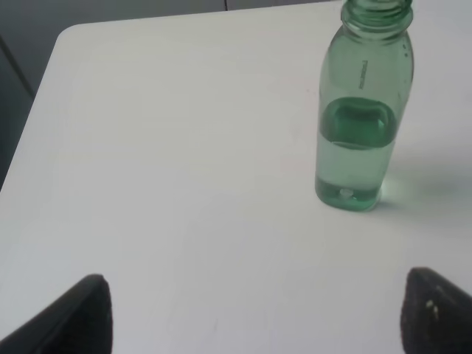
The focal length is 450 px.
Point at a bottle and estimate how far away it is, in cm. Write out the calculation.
Location: (361, 125)
Edges: (319, 102), (404, 106)
Size in the image = √((404 − 319)² + (106 − 102)²) = 85 px
True size ≈ 6.3 cm
Depth = focal length × true size / size in the image = 450 × 6.3 / 85 = 33.4 cm
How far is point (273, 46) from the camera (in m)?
0.606
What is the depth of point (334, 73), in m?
0.331
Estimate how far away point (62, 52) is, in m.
0.636
